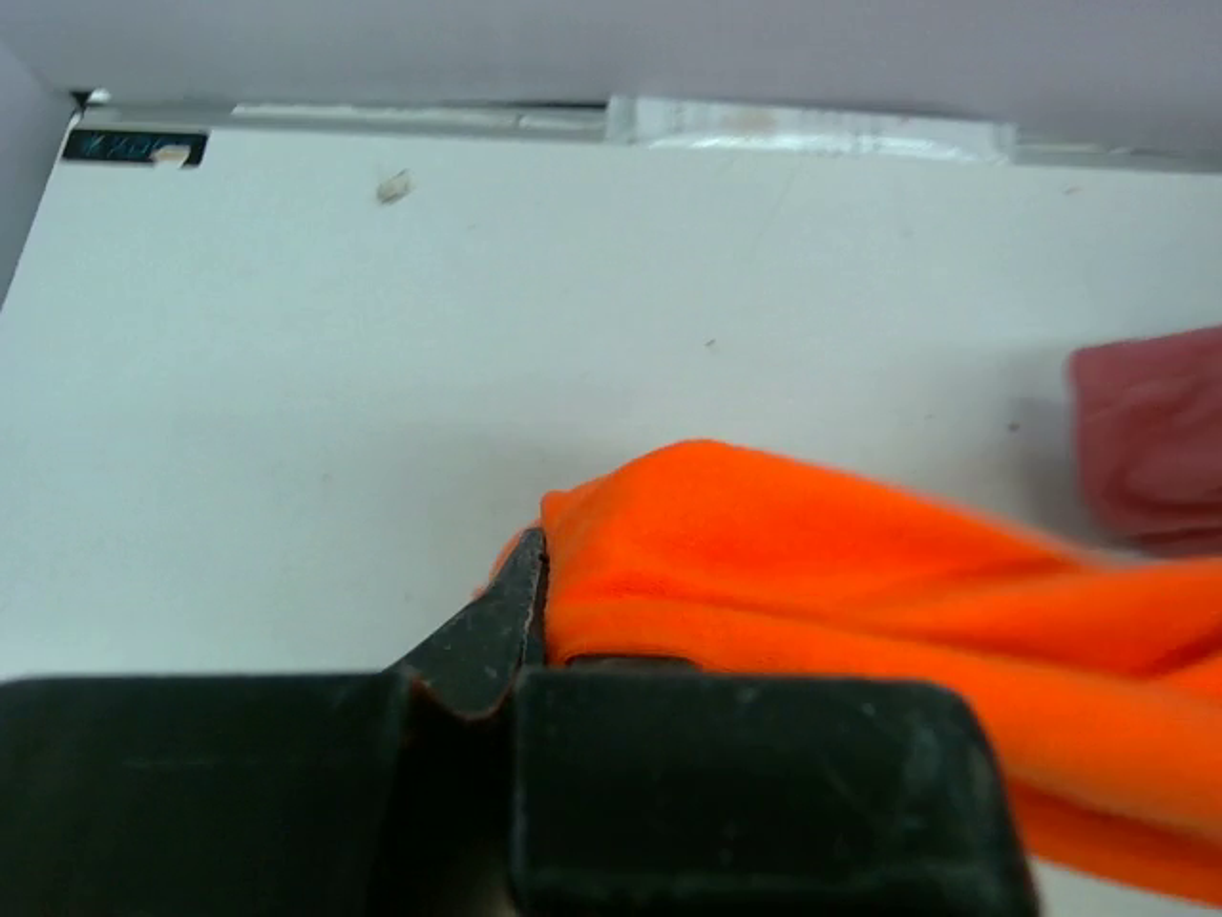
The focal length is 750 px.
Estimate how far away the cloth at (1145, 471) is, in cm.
45.1
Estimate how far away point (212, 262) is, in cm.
54.3
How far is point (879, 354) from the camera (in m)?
0.514
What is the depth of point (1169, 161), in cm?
59.2
